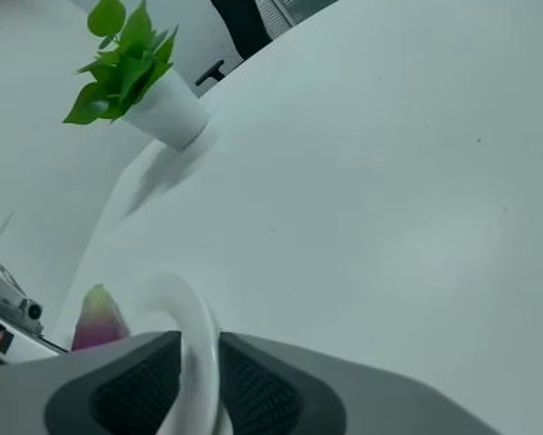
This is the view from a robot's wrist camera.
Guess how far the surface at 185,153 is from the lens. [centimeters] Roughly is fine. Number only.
29
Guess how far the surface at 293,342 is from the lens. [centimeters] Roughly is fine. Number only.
9
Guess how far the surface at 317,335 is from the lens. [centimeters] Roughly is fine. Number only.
9
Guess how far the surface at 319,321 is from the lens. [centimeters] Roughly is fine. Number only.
9
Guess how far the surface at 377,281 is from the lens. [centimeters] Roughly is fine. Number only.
9
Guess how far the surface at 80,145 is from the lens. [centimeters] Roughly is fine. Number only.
97
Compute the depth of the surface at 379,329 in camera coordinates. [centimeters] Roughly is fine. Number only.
8
